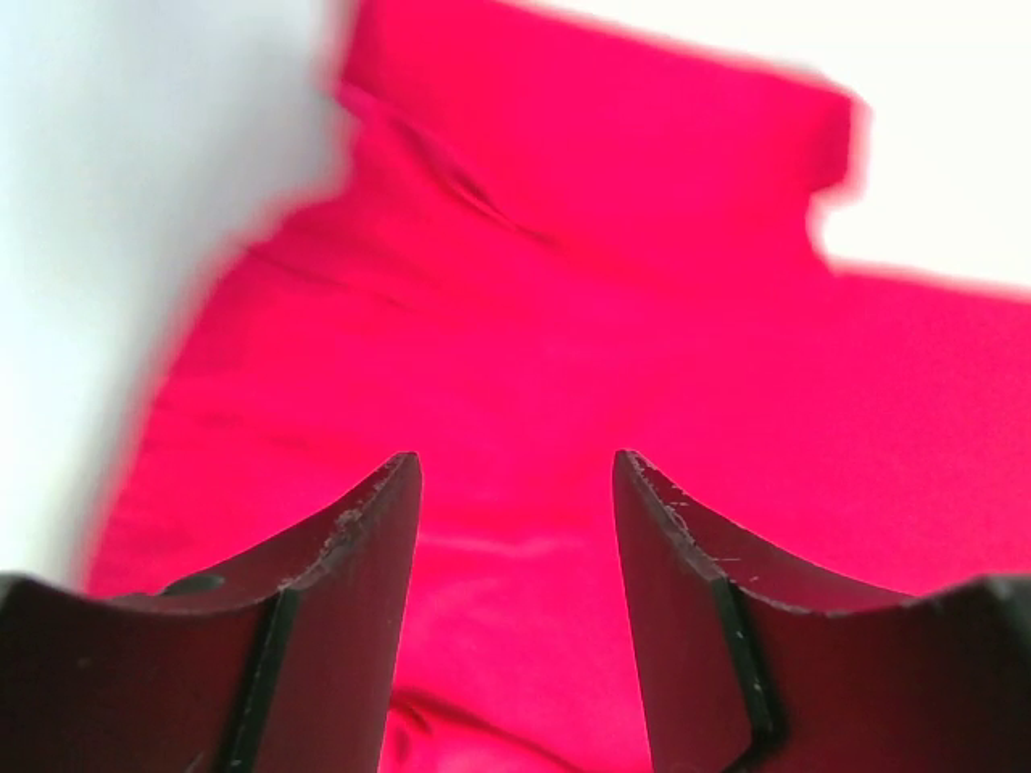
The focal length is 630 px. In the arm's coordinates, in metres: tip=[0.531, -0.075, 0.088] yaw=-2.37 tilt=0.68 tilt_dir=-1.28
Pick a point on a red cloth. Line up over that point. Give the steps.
Red cloth: pixel (564, 269)
Spot straight below the gripper: (444, 391)
Error right in the image ~ 0.042 m
Error up in the image ~ 0.039 m
Image right, in the arm's axes = (cos(yaw), sin(yaw)) = (cos(-2.37), sin(-2.37)) = (-0.717, -0.697)
Image up, in the arm's axes = (-sin(yaw), cos(yaw)) = (0.697, -0.717)
Move = error right * image right + error up * image up = 0.042 * (-0.717, -0.697) + 0.039 * (0.697, -0.717) = (-0.003, -0.057) m
New position = tip + move = (0.531, -0.075) + (-0.003, -0.057) = (0.528, -0.132) m
Length of the move = sqrt((-0.003)**2 + (-0.057)**2) = 0.057 m
Already lined up (within 0.02 m)? 0.057 >= 0.02, so no
